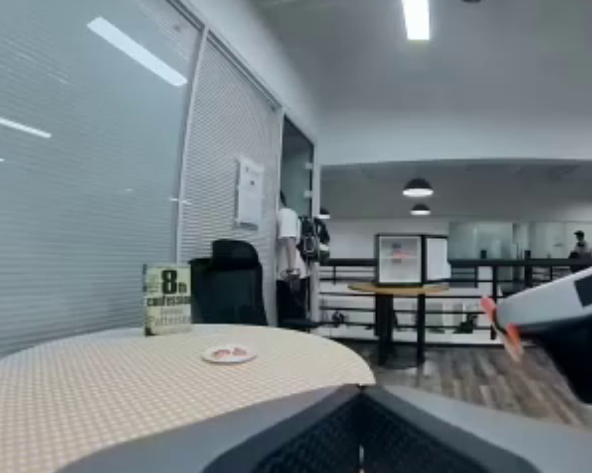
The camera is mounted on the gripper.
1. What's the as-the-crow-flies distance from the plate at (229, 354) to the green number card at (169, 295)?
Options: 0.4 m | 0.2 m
0.4 m
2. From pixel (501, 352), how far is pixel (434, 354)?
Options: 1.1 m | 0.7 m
0.7 m
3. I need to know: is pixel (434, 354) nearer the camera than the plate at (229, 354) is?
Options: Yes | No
No
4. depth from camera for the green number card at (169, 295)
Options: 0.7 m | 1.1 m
1.1 m
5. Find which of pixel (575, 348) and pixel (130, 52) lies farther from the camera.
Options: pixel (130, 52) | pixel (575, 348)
pixel (130, 52)
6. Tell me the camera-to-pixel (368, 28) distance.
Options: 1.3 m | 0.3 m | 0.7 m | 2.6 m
2.6 m
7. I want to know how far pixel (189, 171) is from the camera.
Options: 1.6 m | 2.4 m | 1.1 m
1.6 m
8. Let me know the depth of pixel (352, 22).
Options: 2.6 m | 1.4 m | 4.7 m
2.6 m
